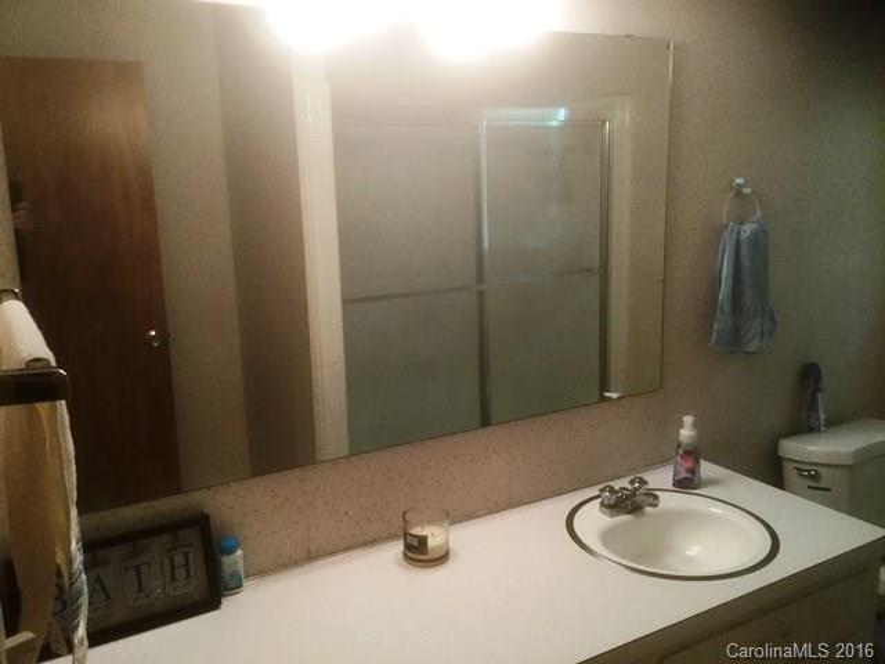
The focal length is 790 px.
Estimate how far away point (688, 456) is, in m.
2.041
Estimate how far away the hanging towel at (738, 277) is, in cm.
218.3
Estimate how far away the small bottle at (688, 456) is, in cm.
207.1
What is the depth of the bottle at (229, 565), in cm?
157.8
